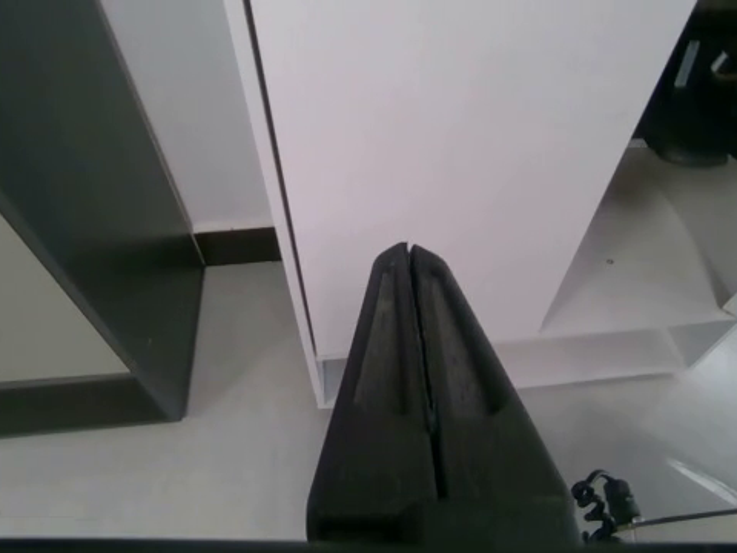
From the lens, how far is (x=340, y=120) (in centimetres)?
26.4

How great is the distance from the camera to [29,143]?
306 mm

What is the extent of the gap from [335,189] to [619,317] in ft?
1.076

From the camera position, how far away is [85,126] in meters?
0.377

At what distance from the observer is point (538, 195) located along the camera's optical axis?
1.071 feet

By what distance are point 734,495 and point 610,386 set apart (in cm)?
15.2

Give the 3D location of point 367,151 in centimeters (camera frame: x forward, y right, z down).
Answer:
(28.1, -0.1, -7.0)

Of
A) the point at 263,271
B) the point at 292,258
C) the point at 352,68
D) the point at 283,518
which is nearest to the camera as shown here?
the point at 352,68

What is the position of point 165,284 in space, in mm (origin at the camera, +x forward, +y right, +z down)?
(517, -211, 9)

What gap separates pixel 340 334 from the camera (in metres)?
0.425

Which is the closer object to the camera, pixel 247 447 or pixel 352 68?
pixel 352 68

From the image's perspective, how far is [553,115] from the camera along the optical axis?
11.01 inches

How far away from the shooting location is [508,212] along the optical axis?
1.102ft

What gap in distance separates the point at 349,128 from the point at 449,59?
0.061 metres

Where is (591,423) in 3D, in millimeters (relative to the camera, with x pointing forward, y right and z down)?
(541, 243, 160)

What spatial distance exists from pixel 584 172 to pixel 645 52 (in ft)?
0.255

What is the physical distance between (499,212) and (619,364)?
0.320 m

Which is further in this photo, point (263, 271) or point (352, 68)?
point (263, 271)

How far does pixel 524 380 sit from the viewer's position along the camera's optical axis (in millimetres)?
546

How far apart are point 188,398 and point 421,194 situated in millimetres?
381

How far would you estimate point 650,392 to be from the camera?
0.562 meters

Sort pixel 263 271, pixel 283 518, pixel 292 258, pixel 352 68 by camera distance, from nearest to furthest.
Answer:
pixel 352 68 < pixel 292 258 < pixel 283 518 < pixel 263 271

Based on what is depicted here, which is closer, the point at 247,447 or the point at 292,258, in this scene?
the point at 292,258
